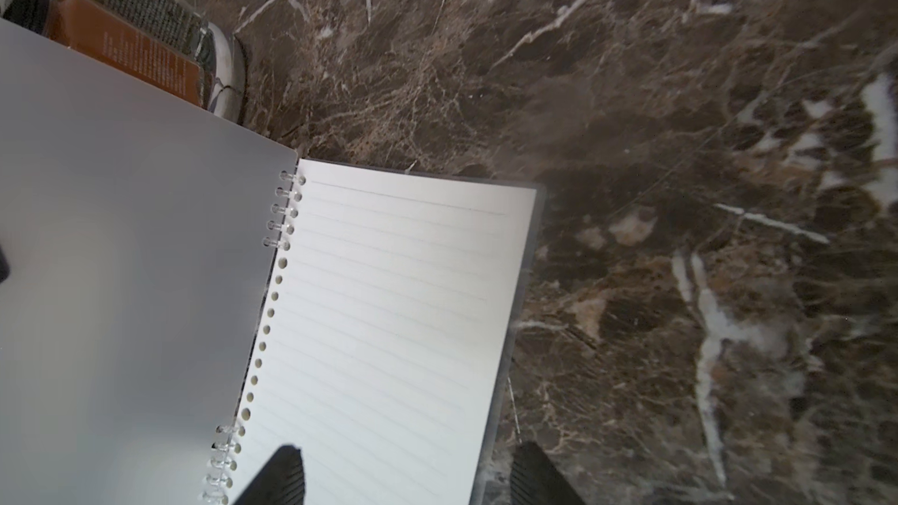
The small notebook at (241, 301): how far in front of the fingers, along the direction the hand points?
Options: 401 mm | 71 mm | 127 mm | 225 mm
127 mm
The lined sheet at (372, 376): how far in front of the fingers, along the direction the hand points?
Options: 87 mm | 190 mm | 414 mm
87 mm
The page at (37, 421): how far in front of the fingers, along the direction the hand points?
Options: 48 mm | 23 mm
48 mm
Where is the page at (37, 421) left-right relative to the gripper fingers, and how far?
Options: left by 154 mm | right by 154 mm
left by 154 mm
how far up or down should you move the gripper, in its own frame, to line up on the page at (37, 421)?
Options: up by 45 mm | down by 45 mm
down by 45 mm
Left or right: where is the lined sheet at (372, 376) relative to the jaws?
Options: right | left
left
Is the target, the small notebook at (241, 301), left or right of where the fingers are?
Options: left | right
left
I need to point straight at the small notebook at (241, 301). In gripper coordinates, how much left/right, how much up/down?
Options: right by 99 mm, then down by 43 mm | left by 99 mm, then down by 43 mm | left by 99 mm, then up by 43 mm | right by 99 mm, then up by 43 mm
left by 99 mm, then down by 43 mm
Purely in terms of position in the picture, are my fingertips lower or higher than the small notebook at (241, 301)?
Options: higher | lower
lower
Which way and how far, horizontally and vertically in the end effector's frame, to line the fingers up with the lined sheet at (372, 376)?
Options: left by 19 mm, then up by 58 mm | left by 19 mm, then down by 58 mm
left by 19 mm, then down by 58 mm
